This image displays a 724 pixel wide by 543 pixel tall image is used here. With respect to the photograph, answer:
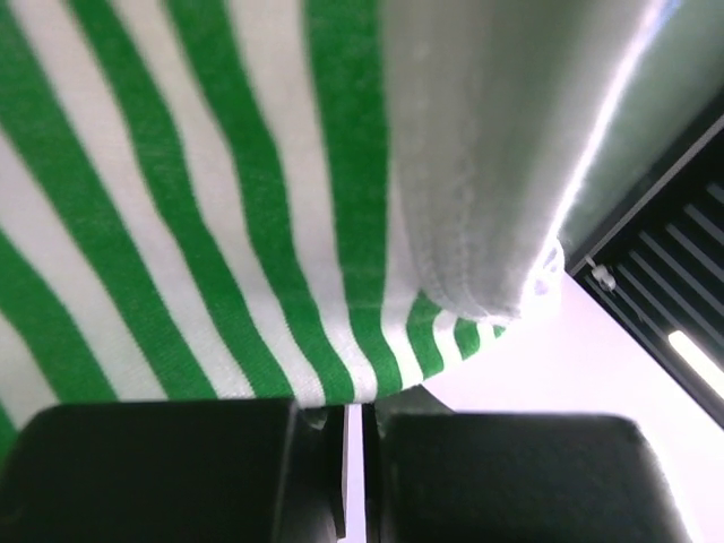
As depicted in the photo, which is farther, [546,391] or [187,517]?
[546,391]

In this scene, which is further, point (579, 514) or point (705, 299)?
point (705, 299)

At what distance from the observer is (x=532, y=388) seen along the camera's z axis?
2.983ft

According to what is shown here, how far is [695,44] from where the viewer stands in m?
1.262

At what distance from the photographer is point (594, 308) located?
959 millimetres

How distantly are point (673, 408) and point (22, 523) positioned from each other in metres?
1.074

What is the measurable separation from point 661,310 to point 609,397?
71.84 inches

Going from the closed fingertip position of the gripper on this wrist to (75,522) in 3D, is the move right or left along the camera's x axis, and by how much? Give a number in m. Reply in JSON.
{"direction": "left", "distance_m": 0.017}

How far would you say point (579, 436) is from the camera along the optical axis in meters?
0.033

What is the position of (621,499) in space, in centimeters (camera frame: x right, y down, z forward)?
(1.8, 1.6, 3.1)

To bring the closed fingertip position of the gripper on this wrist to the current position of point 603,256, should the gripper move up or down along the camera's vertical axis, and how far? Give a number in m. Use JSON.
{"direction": "up", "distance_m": 0.129}

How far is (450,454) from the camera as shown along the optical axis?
42mm

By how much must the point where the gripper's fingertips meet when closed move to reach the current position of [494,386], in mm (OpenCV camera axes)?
(276, 211, 768)

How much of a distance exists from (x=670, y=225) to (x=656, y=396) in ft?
5.346

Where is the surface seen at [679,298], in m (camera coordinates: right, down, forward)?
(1.605, 0.114, 2.216)

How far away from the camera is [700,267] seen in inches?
81.41

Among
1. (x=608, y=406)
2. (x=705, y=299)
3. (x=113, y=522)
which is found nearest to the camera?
(x=113, y=522)

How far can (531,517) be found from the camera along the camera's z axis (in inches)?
1.30

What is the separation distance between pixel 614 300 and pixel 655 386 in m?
1.902

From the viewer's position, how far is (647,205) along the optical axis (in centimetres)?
199.1

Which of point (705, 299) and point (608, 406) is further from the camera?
point (705, 299)

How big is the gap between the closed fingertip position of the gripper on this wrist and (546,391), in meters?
0.872

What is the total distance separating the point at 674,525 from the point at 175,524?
1.34 inches

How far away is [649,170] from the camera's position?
177.4 centimetres

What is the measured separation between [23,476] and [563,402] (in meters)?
0.993

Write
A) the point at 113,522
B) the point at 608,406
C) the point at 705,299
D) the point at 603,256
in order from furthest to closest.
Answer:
1. the point at 603,256
2. the point at 705,299
3. the point at 608,406
4. the point at 113,522

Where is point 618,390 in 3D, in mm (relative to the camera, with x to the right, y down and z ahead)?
(517, 234, 886)
